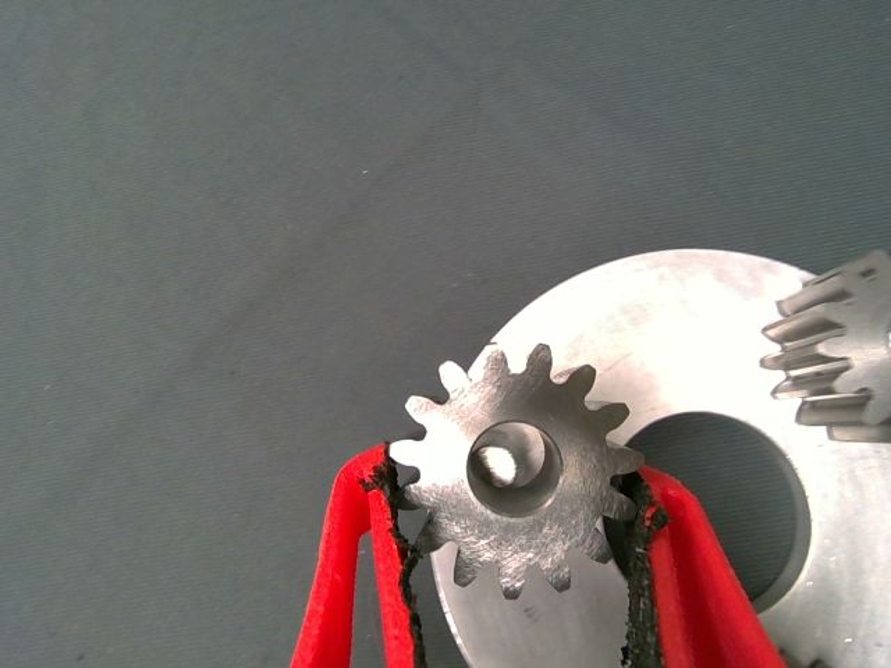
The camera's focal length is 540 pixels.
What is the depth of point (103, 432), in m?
0.154
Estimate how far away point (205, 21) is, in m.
0.174
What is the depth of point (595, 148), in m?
0.157
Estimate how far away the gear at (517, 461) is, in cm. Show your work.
Physical span: about 3.8 cm
Opposite edges: (484, 352), (557, 589)
Apparent span = sqrt((557 - 484)^2 + (589 - 352)^2) = 248 px
Distance from the camera = focal length * physical span / apparent span = 540 * 3.8 / 248 = 8.3 cm
